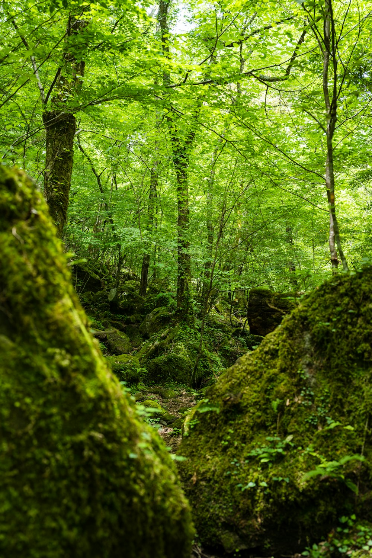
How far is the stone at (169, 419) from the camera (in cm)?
605.1
